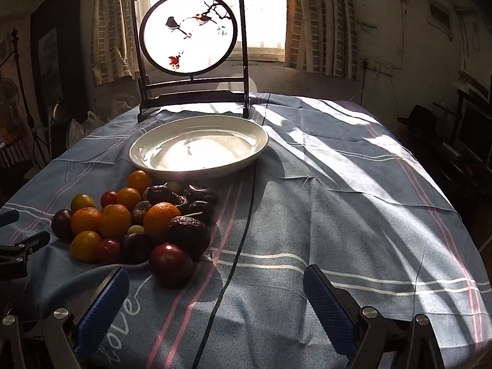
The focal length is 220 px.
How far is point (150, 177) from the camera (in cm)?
30.6
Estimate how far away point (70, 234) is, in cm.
23.9
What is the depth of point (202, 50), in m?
0.539
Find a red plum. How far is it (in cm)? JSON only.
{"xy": [170, 264], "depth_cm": 17.7}
